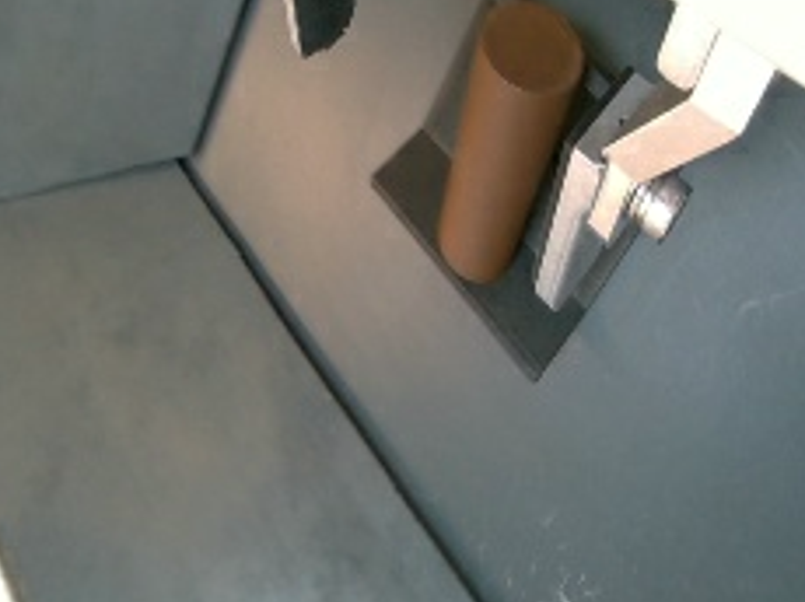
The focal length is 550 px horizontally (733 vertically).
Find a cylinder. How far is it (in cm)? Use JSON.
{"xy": [526, 71], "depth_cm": 20.0}
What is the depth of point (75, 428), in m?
0.363
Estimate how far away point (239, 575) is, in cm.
33.1
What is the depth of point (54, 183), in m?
0.428
